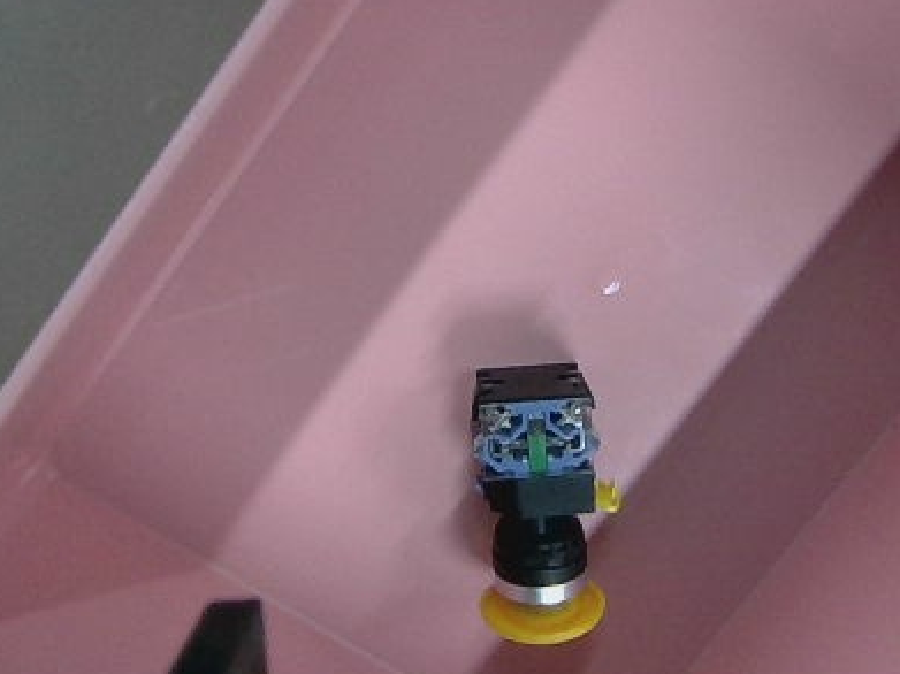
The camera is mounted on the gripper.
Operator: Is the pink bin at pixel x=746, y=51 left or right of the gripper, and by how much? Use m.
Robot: 0.059 to the right
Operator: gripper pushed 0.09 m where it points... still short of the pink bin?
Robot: yes
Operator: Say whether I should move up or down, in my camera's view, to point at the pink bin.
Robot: up
